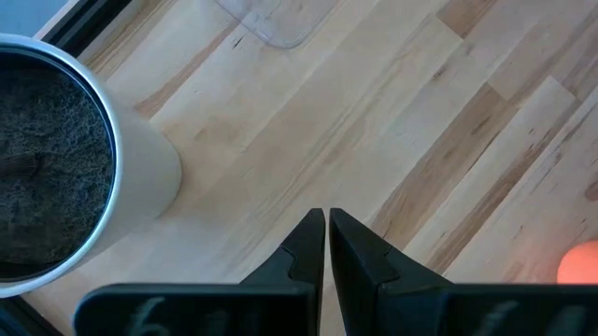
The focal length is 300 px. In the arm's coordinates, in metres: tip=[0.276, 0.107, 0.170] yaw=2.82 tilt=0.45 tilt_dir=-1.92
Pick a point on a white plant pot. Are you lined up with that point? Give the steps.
White plant pot: pixel (65, 178)
Where the gripper would land: (309, 210)
Gap right in the picture: about -0.144 m
Gap up in the picture: about 0.022 m
Picture right, in the arm's axes = (cos(yaw), sin(yaw)) = (cos(2.82), sin(2.82)) = (-0.949, 0.316)
Picture up, in the arm's axes = (-sin(yaw), cos(yaw)) = (-0.316, -0.949)
Move = gap right * picture right + gap up * picture up = -0.144 * (-0.949, 0.316) + 0.022 * (-0.316, -0.949) = (0.130, -0.066) m
New position = tip + move = (0.276, 0.107) + (0.130, -0.066) = (0.406, 0.041) m
Distance to move = sqrt(0.130^2 + (-0.066)^2) = 0.146 m
Lined up (within 0.02 m)? 0.146 >= 0.02, so no
